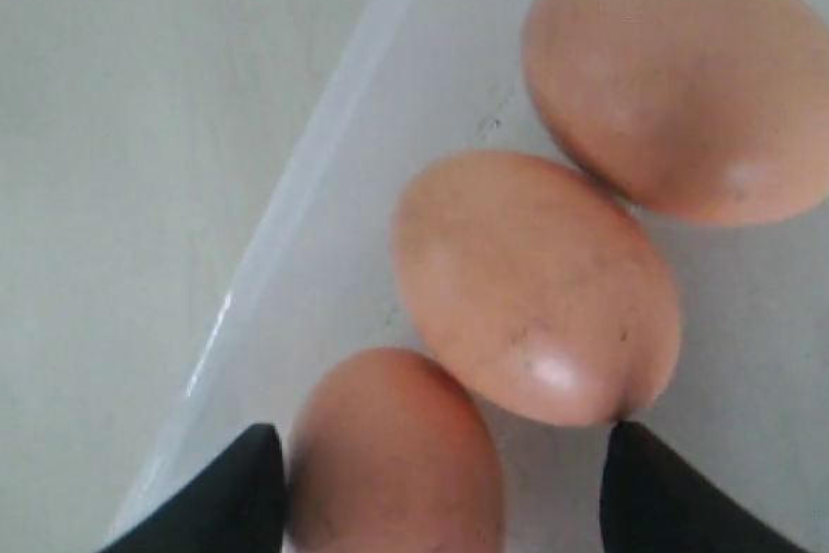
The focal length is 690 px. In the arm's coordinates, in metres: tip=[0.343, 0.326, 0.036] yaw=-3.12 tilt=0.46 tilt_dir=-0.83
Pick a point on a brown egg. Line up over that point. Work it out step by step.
Brown egg: at (707, 95)
Where the gripper would land: (445, 472)
Gap right in the image: about 0.040 m
Gap up in the image: about 0.060 m
Image right, in the arm's axes = (cos(yaw), sin(yaw)) = (cos(-3.12), sin(-3.12)) = (-1.000, -0.022)
Image up, in the arm's axes = (-sin(yaw), cos(yaw)) = (0.022, -1.000)
Move = gap right * image right + gap up * image up = 0.040 * (-1.000, -0.022) + 0.060 * (0.022, -1.000) = (-0.039, -0.061) m
Target = tip + move = (0.343, 0.326) + (-0.039, -0.061) = (0.304, 0.265) m
Distance to move = sqrt((-0.039)^2 + (-0.061)^2) = 0.072 m
Lined up already (within 0.02 m)? 0.072 >= 0.02, so no
